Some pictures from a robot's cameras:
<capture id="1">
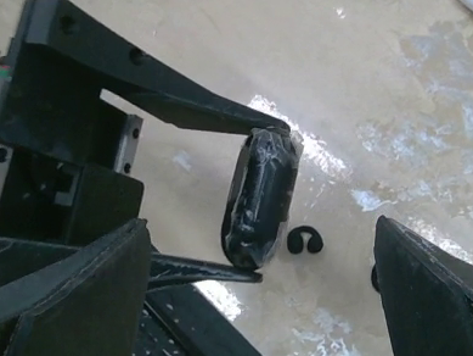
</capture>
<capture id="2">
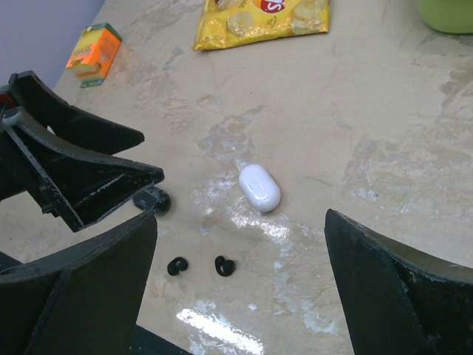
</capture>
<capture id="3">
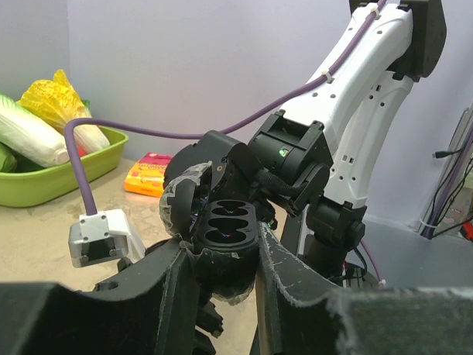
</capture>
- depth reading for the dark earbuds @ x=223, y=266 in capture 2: 34.6 cm
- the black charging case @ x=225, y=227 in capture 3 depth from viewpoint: 11.8 cm
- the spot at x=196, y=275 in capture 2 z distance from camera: 36.7 cm
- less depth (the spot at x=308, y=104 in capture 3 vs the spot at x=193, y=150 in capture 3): the spot at x=193, y=150 in capture 3
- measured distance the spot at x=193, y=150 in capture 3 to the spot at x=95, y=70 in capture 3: 74.8 cm
